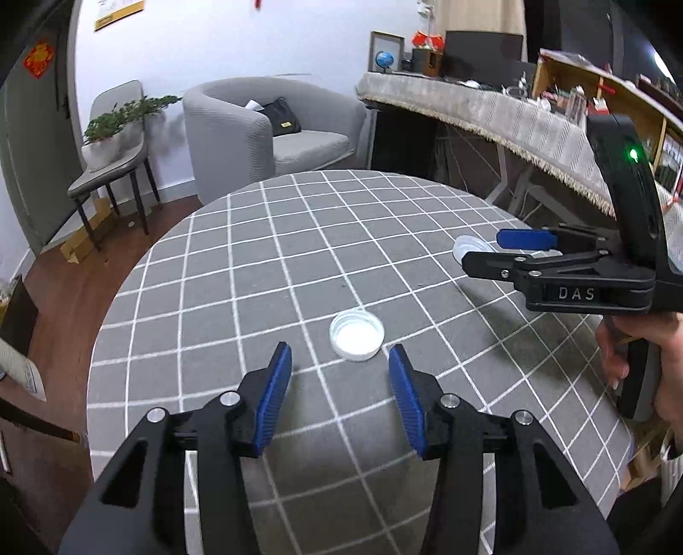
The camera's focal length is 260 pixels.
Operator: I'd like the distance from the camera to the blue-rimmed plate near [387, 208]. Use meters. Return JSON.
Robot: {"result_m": null}
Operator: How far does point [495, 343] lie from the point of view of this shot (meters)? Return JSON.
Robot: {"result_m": 0.155}
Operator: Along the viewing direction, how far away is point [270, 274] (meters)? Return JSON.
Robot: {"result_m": 0.189}
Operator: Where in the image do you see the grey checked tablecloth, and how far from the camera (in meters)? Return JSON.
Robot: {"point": [255, 265], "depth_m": 0.196}
